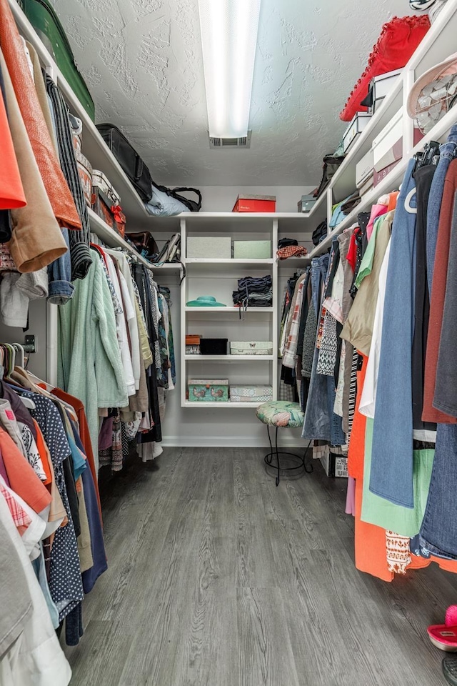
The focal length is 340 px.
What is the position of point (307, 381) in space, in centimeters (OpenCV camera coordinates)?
(56, 28, 243)

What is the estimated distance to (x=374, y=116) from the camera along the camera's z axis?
151 cm

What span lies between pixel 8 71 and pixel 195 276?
8.51 ft

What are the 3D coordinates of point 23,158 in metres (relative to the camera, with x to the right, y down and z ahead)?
(-0.42, -0.38, 0.70)

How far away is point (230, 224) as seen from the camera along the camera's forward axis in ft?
10.2

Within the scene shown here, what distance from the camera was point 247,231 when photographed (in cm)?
333

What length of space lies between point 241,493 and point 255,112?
2.52m

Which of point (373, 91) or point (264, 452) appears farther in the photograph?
point (264, 452)

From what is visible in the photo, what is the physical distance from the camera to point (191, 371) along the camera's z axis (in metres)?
3.34

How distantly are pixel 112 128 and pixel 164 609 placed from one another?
8.02ft

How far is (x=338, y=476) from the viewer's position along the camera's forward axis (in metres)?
2.57

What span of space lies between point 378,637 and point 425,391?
98 cm

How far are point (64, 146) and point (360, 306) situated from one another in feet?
3.53

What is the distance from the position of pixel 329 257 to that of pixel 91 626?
2000mm

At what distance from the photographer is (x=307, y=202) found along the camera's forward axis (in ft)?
9.45

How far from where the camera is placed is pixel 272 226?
3107 mm

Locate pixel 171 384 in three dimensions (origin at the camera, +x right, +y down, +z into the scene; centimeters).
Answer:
(-48, 35, 286)

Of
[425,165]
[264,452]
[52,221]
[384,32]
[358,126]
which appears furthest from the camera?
[264,452]

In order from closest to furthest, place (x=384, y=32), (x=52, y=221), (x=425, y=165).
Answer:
(x=52, y=221) → (x=425, y=165) → (x=384, y=32)

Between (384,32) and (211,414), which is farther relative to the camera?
(211,414)

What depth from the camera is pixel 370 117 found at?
168 centimetres

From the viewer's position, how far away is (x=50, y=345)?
1310 mm
